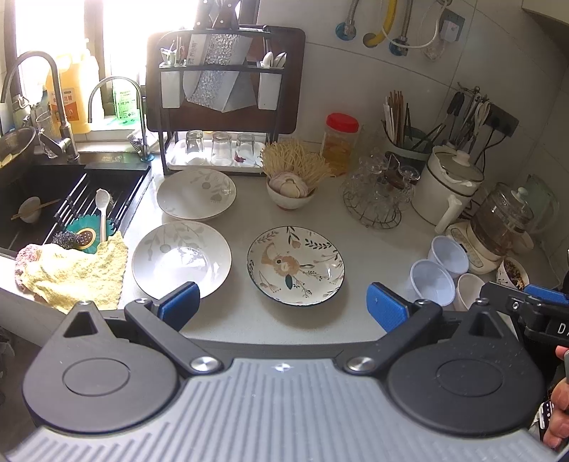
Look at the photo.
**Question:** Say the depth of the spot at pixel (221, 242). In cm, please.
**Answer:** 48.7

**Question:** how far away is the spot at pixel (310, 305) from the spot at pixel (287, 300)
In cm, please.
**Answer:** 4.7

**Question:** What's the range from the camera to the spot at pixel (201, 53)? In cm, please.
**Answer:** 45.5

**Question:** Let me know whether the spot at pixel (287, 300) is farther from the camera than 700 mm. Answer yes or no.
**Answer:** No

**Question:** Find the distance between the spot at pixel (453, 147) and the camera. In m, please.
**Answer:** 0.690

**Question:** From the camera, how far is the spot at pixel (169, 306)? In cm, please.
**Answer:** 10.5

